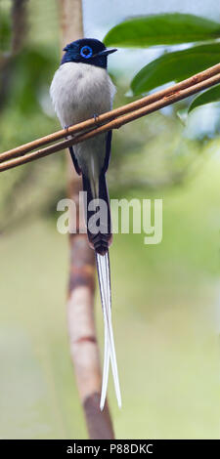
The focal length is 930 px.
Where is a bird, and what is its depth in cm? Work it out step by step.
Location: (91, 161)
Endpoints: (79, 41), (120, 404)
Apparent size = √((120 - 79)² + (404 - 41)²) = 365 px
Actual size ≈ 28.5 cm
Depth = focal length · actual size / apparent size = 930 · 28.5 / 365 = 72.6 cm
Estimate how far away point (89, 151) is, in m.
0.73
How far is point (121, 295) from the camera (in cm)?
103.8
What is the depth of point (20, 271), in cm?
105.5
